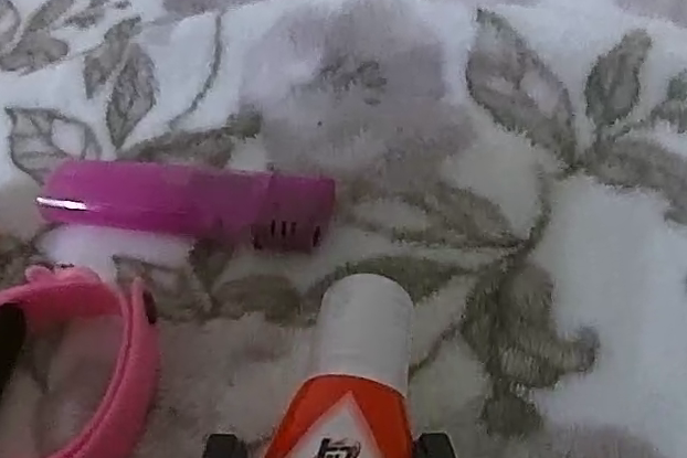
A person stands opposite the camera, facing it. Is 'reach right from the magenta tube' the right advice for getting the pink wristband? Yes.
Were the pink wristband swapped with the magenta tube, would the pink wristband move toward the right side of the frame? Yes.
